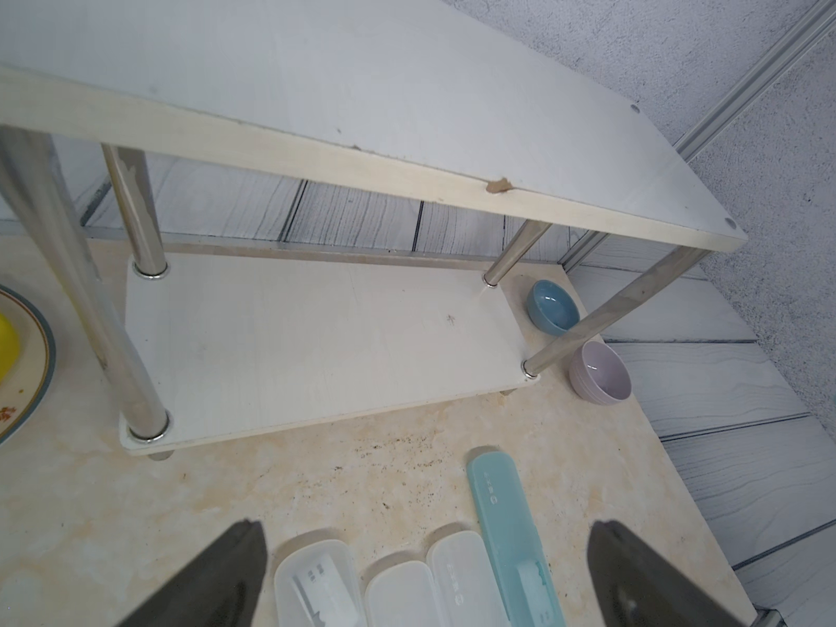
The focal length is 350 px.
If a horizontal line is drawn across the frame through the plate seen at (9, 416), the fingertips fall below it.
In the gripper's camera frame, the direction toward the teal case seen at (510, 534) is down.
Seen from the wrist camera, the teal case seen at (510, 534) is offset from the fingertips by 12.0 cm right.
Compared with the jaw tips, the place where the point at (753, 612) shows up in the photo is lower.
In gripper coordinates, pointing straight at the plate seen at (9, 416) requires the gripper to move down.
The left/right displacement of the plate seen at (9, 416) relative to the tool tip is 34.4 cm left.
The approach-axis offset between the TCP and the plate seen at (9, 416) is 17.2 cm.
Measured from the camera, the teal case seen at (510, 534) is 44.7 cm away.
